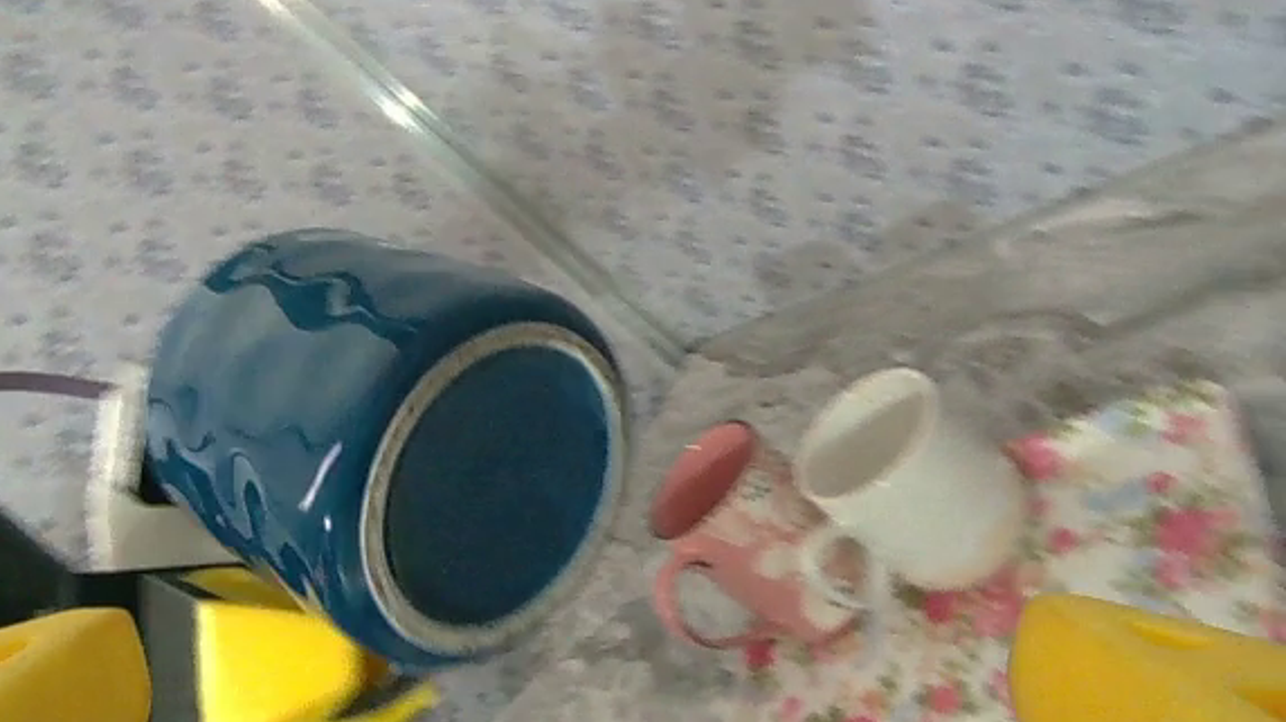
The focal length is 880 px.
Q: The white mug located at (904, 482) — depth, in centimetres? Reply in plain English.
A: Along the camera's viewing axis, the white mug located at (904, 482) is 43.0 cm out.
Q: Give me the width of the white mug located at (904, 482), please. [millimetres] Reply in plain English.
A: Width-wise, the white mug located at (904, 482) comes in at 125 mm.
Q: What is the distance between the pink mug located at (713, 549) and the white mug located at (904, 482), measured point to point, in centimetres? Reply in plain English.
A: The distance from the pink mug located at (713, 549) to the white mug located at (904, 482) is 11.4 cm.
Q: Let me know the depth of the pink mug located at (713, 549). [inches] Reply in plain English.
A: Looking through the camera, the pink mug located at (713, 549) is about 19.3 in away.
